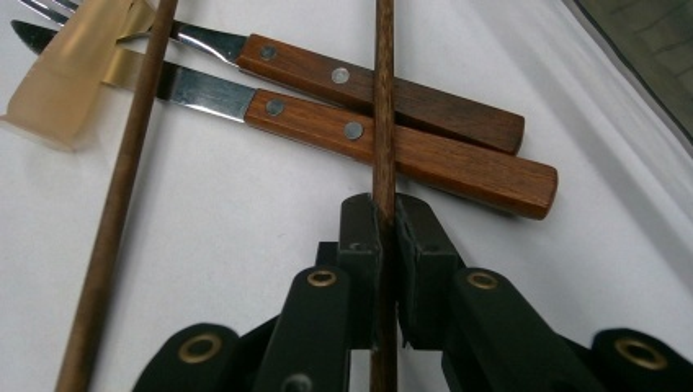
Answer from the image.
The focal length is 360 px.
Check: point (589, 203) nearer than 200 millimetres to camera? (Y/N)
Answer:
Y
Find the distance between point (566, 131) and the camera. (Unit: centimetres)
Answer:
11.8 centimetres
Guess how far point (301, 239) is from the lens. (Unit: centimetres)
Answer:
11.1 centimetres
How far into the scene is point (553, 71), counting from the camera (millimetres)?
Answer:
124 millimetres
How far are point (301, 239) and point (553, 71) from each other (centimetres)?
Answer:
10.5 centimetres
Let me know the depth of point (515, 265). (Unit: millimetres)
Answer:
107 millimetres
